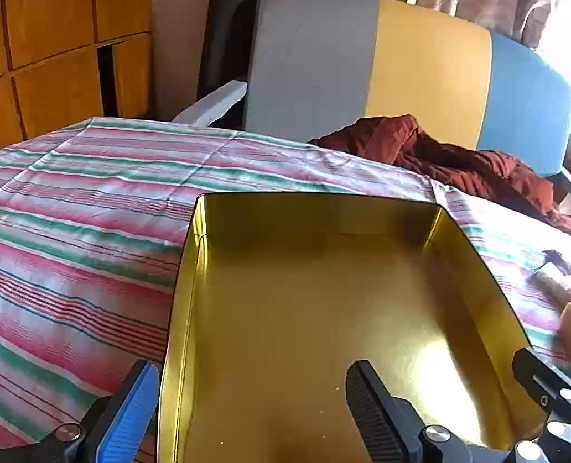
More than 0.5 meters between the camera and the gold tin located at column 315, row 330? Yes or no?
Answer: no
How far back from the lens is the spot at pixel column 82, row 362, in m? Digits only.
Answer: 0.220
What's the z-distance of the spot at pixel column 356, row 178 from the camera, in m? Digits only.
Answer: 0.500
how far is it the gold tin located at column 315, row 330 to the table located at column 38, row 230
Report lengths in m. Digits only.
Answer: 0.351
